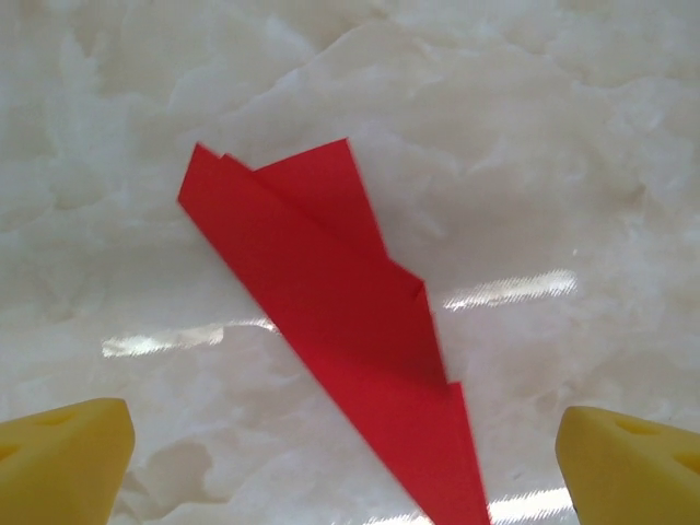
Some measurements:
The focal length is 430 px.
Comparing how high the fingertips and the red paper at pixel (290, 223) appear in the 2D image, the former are lower.
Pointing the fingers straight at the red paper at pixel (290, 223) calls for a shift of 0.02 m to the left and 0.01 m up.
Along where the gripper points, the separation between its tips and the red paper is 0.09 m.
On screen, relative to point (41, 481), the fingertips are higher.
